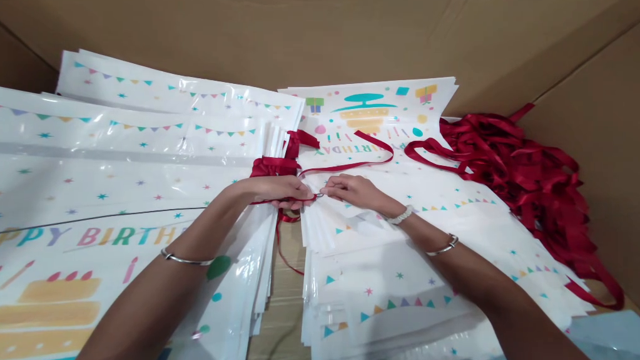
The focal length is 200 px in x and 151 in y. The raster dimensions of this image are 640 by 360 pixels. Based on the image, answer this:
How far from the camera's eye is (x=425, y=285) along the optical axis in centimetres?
28.9

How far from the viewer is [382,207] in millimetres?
316

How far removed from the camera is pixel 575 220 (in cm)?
35.5

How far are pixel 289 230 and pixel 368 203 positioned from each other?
0.157m

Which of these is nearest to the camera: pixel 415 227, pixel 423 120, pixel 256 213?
pixel 415 227

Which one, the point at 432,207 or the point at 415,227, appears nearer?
the point at 415,227

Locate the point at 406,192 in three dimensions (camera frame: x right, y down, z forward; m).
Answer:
(0.176, 0.033, 0.386)

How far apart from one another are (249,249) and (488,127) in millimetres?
640

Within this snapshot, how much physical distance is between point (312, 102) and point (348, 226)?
38.7 centimetres

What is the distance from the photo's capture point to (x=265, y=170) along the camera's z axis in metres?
0.351

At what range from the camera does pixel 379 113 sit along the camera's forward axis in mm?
488

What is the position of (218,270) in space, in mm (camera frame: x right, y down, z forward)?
(-140, 166, 308)

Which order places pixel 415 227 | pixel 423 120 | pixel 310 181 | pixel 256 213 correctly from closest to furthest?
1. pixel 415 227
2. pixel 256 213
3. pixel 310 181
4. pixel 423 120

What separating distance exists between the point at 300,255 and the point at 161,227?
0.220 meters

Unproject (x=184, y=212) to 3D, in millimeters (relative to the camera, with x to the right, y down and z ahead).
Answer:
(-213, 67, 344)

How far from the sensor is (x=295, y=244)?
35.3cm

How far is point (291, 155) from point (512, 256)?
475 mm

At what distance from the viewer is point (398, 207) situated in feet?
1.025

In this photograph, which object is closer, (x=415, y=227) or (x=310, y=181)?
(x=415, y=227)

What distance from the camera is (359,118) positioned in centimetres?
49.9

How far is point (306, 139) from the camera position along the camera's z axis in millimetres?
448

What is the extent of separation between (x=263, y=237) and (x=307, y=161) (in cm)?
20.6
